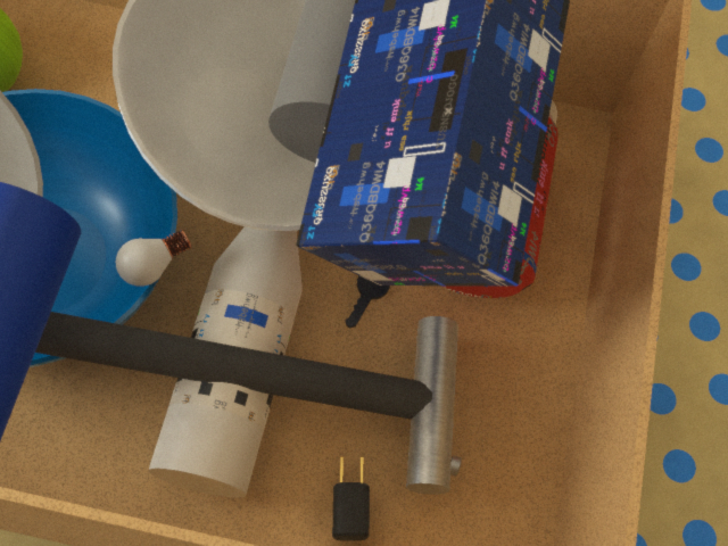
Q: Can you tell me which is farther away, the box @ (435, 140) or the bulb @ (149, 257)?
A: bulb
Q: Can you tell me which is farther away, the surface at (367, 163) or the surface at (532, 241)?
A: surface at (532, 241)
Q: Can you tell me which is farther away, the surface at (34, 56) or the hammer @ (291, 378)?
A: surface at (34, 56)
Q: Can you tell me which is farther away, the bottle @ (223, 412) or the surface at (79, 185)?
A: surface at (79, 185)
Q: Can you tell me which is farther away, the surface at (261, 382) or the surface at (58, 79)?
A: surface at (58, 79)
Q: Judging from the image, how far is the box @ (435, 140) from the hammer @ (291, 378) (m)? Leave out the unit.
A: 0.191
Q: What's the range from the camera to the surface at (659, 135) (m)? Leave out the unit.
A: 0.548
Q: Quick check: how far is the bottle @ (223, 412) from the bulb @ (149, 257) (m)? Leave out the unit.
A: 0.102
